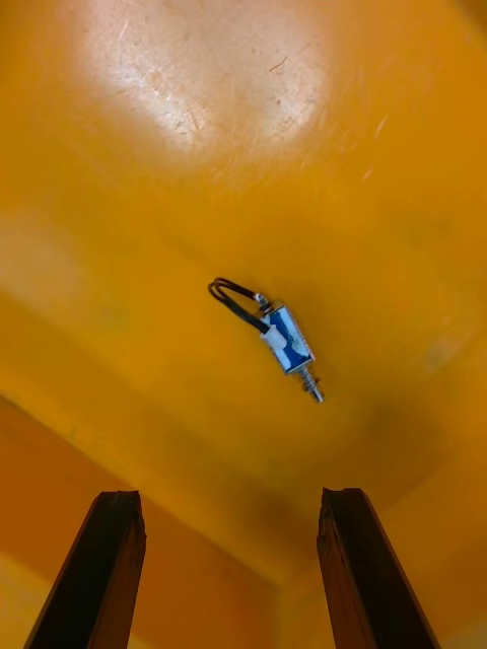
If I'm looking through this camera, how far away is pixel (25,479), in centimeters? It's roughly 19.2 cm from the lens.
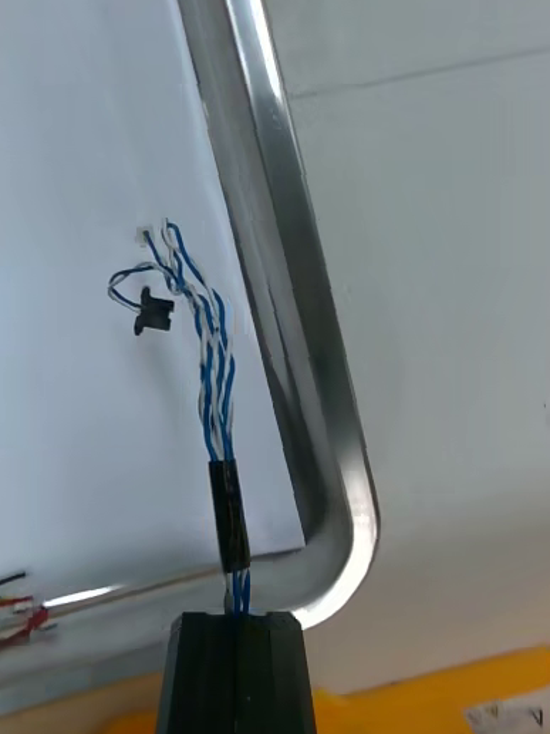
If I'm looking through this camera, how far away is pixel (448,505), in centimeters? It's roughly 23.8 cm from the lens.
